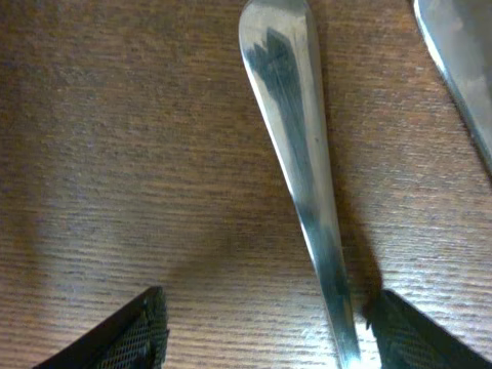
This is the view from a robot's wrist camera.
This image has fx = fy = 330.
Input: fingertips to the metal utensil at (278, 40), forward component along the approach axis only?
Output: 1.9 centimeters.
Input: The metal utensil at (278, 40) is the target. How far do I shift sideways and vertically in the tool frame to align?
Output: Right by 0.3 centimeters and up by 6.9 centimeters.
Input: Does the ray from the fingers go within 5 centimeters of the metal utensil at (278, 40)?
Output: No.
